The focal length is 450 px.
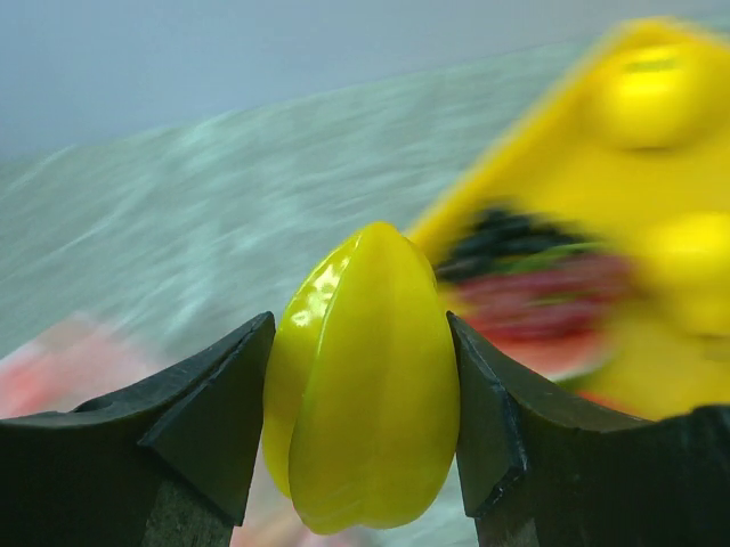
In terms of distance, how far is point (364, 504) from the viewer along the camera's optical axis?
121 millimetres

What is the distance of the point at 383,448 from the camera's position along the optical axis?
0.384 ft

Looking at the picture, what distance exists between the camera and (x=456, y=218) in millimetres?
384

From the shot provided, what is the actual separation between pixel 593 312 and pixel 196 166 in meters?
0.48

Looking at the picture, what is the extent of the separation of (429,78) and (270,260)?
278mm

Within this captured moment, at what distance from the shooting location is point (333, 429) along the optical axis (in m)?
0.11

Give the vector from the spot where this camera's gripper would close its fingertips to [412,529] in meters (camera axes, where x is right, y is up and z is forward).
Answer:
(0.035, -0.180, 0.192)

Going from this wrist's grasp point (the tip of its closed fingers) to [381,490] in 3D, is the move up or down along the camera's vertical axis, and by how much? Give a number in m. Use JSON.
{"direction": "down", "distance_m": 0.041}

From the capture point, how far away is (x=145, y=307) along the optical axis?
1.637 ft

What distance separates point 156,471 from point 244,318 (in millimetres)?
396

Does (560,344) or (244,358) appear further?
(560,344)

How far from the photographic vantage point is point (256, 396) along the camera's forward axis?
0.13 meters

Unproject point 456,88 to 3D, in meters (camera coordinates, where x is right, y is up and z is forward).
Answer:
(0.093, 0.206, 0.501)

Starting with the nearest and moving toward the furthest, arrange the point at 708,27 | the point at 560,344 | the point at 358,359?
the point at 358,359
the point at 560,344
the point at 708,27

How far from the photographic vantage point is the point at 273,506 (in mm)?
377

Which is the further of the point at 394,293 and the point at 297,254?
the point at 297,254

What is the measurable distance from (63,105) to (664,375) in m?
0.73

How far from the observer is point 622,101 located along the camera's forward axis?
0.37 metres

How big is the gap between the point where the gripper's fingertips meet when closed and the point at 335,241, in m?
0.32

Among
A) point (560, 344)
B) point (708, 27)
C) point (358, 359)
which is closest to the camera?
point (358, 359)

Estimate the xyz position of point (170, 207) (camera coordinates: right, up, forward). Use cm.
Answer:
(-25.0, 7.8, 54.9)

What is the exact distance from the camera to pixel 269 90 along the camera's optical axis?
0.56 meters

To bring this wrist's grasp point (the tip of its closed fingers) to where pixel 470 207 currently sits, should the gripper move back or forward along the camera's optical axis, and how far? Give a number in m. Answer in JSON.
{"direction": "forward", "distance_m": 0.237}

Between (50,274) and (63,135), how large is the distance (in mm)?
210

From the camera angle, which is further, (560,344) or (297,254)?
(297,254)

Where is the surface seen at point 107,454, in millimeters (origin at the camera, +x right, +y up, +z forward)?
(-36, -25, 60)

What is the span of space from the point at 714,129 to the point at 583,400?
0.44 m
